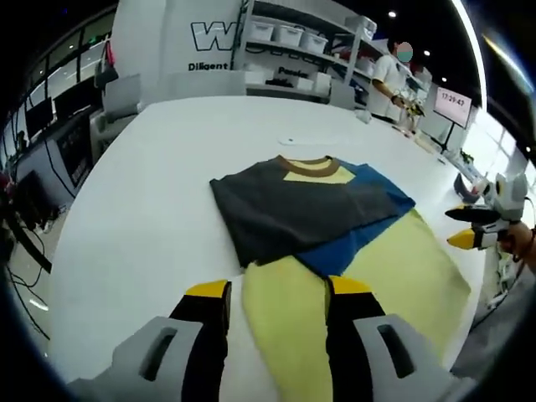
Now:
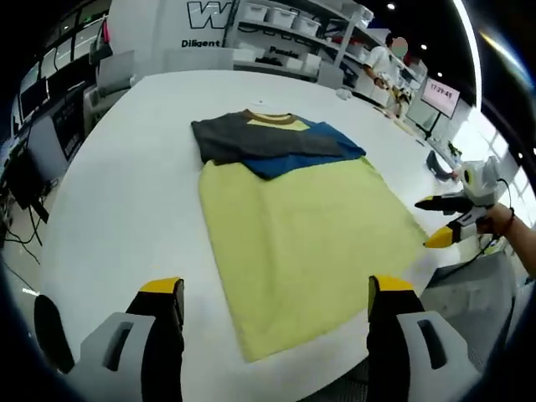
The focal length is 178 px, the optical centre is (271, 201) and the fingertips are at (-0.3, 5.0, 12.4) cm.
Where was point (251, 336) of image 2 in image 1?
out of view
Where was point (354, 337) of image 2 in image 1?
out of view
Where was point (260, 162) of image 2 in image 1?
[317, 251]
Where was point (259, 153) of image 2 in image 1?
[316, 239]
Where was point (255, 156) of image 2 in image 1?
[311, 244]
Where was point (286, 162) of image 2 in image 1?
[349, 246]
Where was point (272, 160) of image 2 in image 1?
[331, 245]
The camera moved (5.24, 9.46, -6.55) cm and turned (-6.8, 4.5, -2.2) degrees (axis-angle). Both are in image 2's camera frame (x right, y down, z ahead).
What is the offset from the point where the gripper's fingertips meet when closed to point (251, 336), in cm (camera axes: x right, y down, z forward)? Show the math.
Same point in image 1: out of view, so can't triangulate
Depth by eye ≈ 12.0 cm
Right of the camera ≈ -1.7 cm
Down from the camera ≈ 11.7 cm
From the fingertips = (right, down, depth) − fingertips = (-1.7, 11.7, 12.0) − (-0.3, 5.0, 12.4) = (-1.4, 6.7, -0.4) cm
Would closing now pinch that exact spot? no
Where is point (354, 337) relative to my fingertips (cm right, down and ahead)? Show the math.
Same point in image 1: out of view, so can't triangulate
Depth by eye ≈ 13.1 cm
Right of the camera ≈ 8.8 cm
Down from the camera ≈ 14.5 cm
From the fingertips = (right, down, depth) − fingertips = (8.8, 14.5, 13.1) − (-0.3, 5.0, 12.4) = (9.1, 9.5, 0.7) cm
Would closing now pinch that exact spot? no
